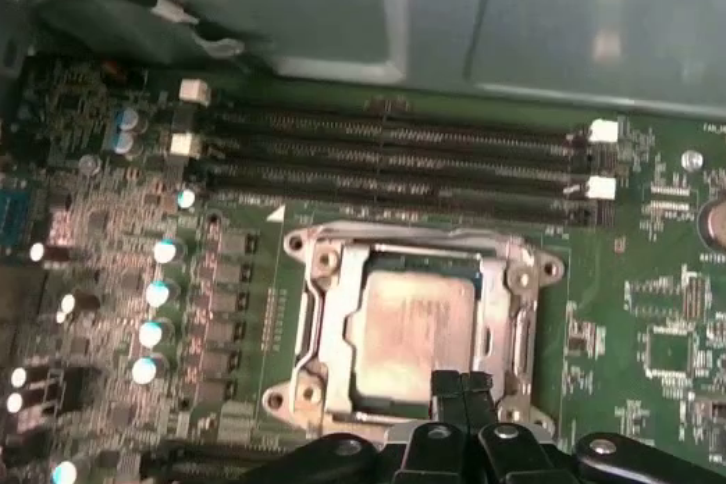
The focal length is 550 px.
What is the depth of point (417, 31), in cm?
16.7
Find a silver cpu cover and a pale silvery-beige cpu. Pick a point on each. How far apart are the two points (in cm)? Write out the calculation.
Silver cpu cover: pixel (501, 319), depth ≈ 19.3 cm
Pale silvery-beige cpu: pixel (410, 333), depth ≈ 19.0 cm
Difference across the image ≈ 3.2 cm
Depth difference = 19.3 - 19.0 = 0.3 cm
Total distance = sqrt(difference across the image^2 + depth difference^2) = sqrt(3.2^2 + 0.3^2) = 3.2 cm
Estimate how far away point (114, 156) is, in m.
0.207
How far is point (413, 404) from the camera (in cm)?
18.9
